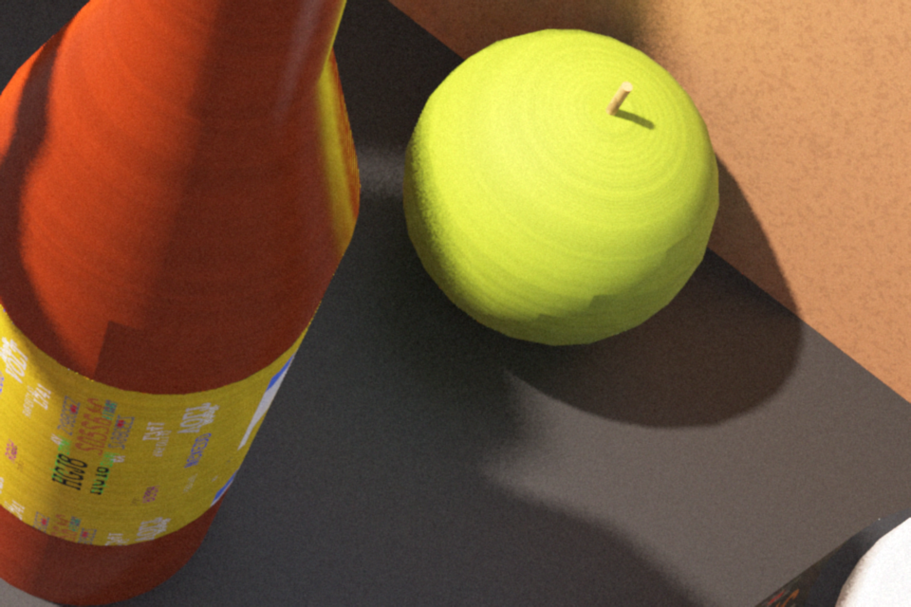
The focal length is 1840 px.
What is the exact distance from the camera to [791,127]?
0.442 m

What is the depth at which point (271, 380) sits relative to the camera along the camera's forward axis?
32.2cm

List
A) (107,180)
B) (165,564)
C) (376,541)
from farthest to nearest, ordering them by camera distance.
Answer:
(376,541) → (165,564) → (107,180)

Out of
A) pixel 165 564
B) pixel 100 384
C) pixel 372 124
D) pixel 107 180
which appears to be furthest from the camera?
pixel 372 124

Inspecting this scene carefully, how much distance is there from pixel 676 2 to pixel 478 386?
104mm

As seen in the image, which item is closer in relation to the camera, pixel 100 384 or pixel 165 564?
pixel 100 384

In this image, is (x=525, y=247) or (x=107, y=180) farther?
(x=525, y=247)

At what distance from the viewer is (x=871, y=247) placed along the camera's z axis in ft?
1.490

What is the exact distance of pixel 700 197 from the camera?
1.383 feet

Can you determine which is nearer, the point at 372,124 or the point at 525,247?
the point at 525,247

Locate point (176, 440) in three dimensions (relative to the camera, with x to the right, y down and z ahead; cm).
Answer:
(-4.9, 2.4, 32.1)

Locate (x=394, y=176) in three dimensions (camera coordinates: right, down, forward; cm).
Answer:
(-1.6, -3.3, 47.2)

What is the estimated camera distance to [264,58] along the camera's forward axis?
0.243 meters

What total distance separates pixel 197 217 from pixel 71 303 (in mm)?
28

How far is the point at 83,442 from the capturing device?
321mm

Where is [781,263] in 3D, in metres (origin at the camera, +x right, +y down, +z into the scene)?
(0.085, -0.010, 0.478)

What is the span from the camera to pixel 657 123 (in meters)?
0.416

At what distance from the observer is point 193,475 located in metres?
0.343

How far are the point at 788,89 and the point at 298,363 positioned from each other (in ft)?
0.437

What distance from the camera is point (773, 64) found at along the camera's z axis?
43.1cm

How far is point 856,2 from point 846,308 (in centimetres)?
9.9

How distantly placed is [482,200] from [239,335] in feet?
0.433

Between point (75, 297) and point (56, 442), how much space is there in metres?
0.054
